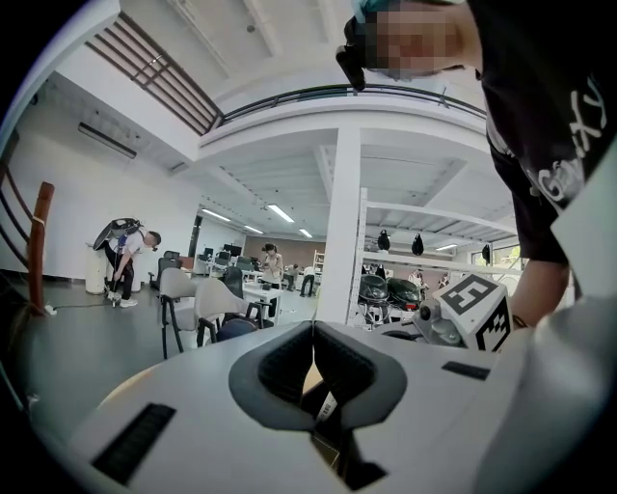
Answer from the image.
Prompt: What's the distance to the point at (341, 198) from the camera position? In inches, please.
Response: It's roughly 45.0 in from the lens.

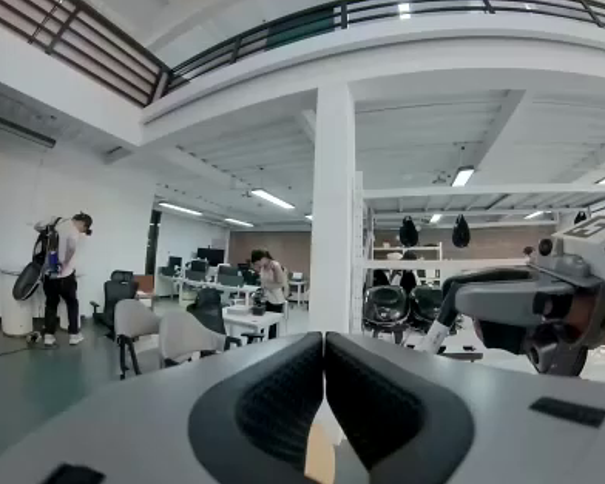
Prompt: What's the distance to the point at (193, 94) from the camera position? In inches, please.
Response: It's roughly 75.5 in from the lens.

